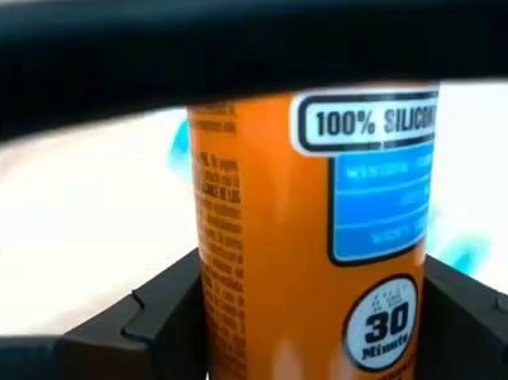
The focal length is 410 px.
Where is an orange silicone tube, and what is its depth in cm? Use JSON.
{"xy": [312, 200], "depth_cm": 6.5}
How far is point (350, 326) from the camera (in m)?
0.070
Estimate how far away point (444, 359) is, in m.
0.076
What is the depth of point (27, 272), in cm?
27.8
